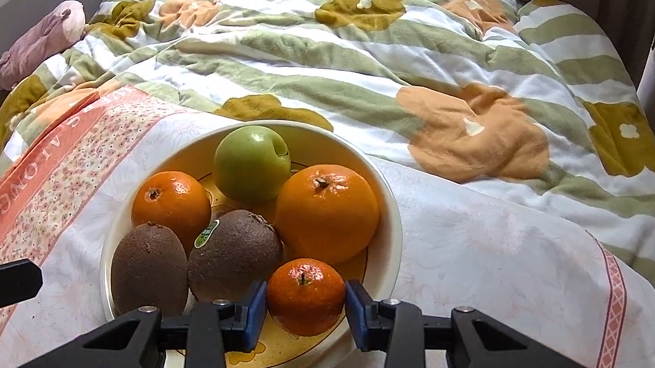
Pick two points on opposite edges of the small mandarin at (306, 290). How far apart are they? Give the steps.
Actual span ≈ 3.4 cm
Edges: (306, 258), (306, 336)
Span in pixels = 336 - 258 = 78 px
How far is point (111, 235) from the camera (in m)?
0.218
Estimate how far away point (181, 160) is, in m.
0.259
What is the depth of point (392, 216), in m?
0.193
